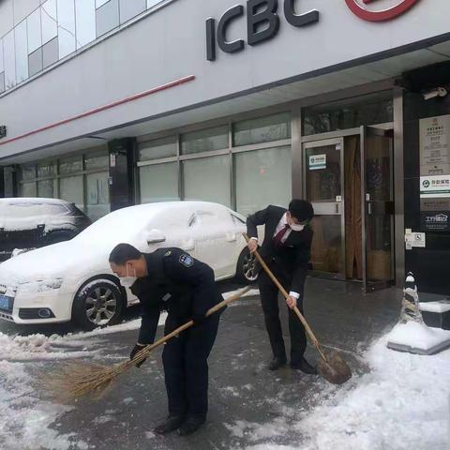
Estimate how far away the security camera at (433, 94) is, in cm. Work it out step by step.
Edges: (422, 95), (448, 90)
Real span ≈ 34.9 cm
Apparent span = √((448 − 422)² + (95 − 90)²) = 26 px
Focal length ≈ 490 px
Depth = focal length × real span / apparent span = 490 × 34.9 / 26 = 657.7 cm
